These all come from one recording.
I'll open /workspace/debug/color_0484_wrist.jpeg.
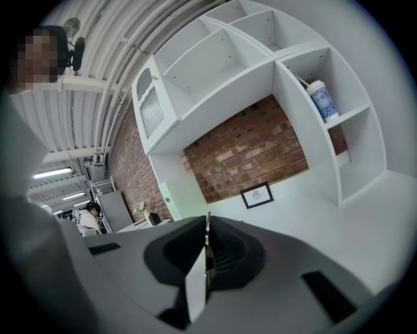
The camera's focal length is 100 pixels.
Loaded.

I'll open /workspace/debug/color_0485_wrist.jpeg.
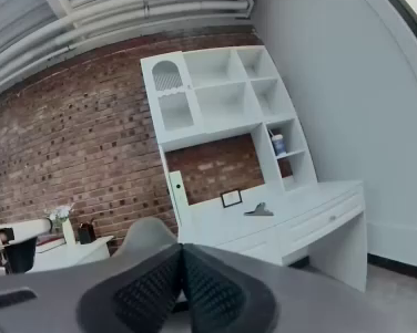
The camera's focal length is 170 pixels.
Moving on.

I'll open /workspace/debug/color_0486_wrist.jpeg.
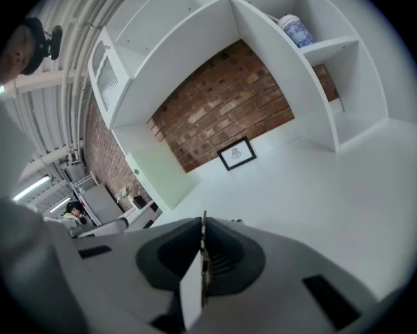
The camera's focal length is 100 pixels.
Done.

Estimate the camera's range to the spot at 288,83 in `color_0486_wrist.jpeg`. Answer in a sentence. Measured from the camera, the spot at 288,83 in `color_0486_wrist.jpeg` is 23.0 cm away.
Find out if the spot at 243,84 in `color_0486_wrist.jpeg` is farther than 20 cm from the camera Yes.
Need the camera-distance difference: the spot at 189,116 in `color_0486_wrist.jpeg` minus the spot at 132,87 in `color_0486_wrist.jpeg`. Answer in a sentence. The range offset of the spot at 189,116 in `color_0486_wrist.jpeg` beyond the spot at 132,87 in `color_0486_wrist.jpeg` is 28.5 cm.
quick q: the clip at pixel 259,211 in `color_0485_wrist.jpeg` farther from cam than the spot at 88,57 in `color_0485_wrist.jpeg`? No.
